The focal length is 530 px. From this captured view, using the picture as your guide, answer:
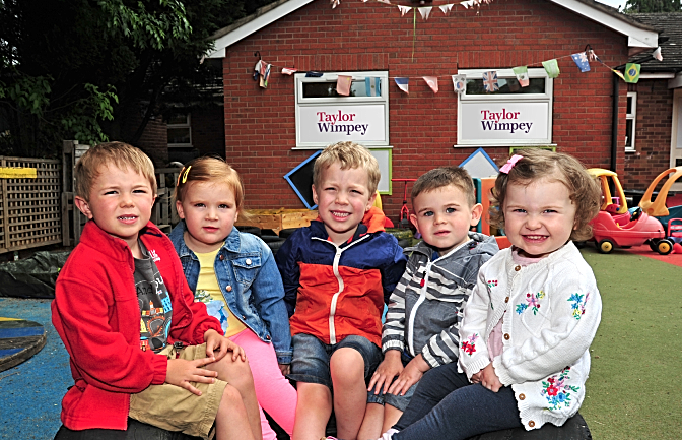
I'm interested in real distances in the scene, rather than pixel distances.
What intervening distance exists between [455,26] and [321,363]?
28.3 ft

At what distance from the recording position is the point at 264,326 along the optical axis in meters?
2.23

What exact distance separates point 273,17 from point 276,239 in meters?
6.64

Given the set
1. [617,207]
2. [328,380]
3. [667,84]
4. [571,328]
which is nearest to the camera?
[571,328]

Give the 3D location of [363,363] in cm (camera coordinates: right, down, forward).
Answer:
(9, 54, 200)

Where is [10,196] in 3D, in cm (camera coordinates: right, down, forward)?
(-457, -32, 733)

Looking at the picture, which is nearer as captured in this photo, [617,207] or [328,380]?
[328,380]

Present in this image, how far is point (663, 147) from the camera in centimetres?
1350

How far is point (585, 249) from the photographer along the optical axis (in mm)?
8775

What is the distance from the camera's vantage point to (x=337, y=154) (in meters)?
2.29

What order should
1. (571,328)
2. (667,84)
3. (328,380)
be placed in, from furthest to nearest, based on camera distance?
(667,84) → (328,380) → (571,328)

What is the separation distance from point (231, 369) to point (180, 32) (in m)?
7.52

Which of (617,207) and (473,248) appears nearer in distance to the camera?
(473,248)

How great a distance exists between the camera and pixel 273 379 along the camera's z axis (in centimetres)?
205

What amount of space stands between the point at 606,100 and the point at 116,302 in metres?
9.76

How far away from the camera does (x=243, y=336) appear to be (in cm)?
217

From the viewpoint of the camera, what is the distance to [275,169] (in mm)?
9804

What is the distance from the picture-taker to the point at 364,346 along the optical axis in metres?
2.09

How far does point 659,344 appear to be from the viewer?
3889mm

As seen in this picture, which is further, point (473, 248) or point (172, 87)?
point (172, 87)

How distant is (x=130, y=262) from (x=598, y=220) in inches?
318

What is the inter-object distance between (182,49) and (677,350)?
30.6ft

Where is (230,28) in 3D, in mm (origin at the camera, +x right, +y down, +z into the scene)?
(-1956, -3388, 9425)
